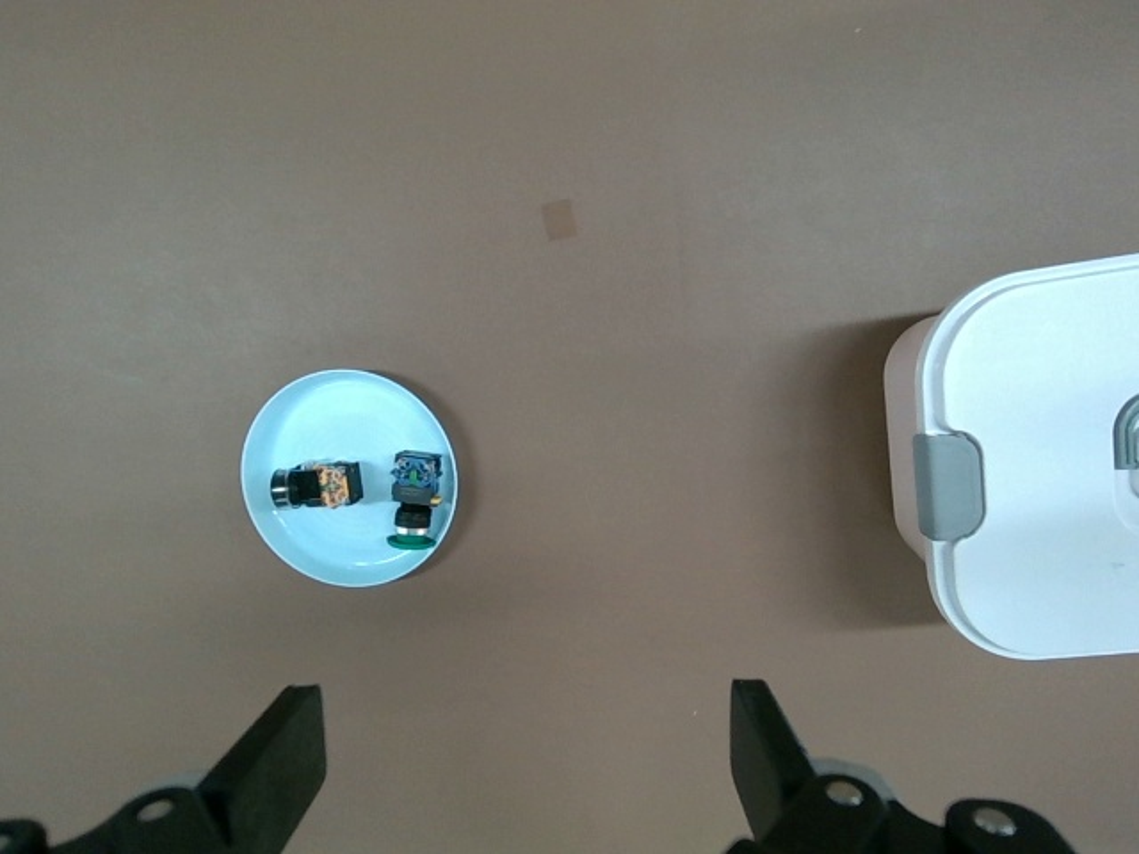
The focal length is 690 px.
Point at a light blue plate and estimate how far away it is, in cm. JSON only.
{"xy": [340, 410], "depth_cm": 58.0}
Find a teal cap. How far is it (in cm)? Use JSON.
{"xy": [415, 495], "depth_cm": 55.8}
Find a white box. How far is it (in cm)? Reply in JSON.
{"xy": [1042, 463], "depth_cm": 39.2}
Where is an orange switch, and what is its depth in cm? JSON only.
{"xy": [315, 486], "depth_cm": 56.4}
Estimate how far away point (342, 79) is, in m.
0.545
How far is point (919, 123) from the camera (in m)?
0.520
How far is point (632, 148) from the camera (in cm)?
53.7
